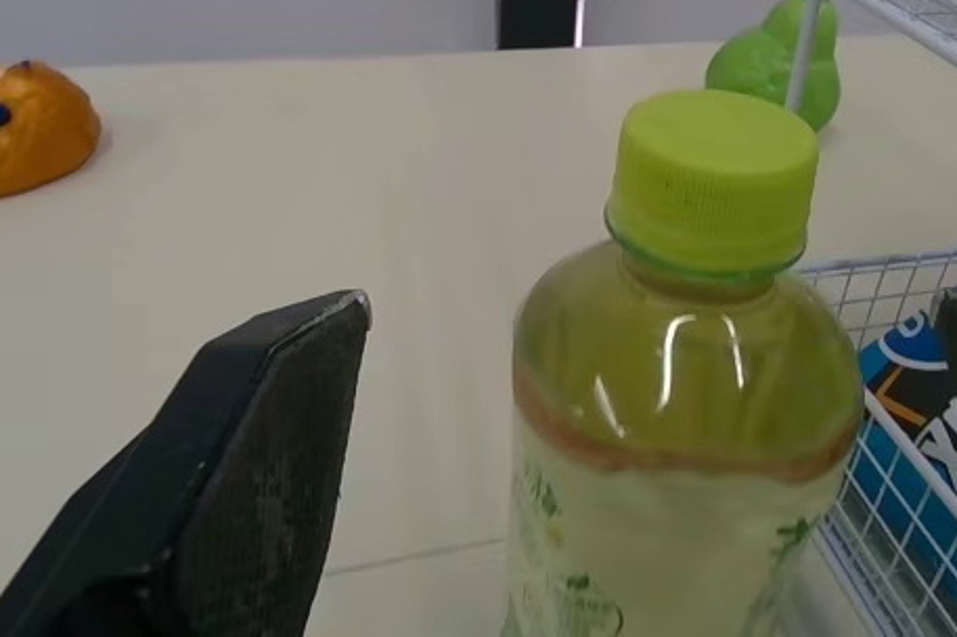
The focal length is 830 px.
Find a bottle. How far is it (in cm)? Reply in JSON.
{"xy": [675, 426], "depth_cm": 12.7}
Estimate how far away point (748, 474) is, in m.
0.13
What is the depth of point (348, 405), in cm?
9.3
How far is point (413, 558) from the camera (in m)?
0.24
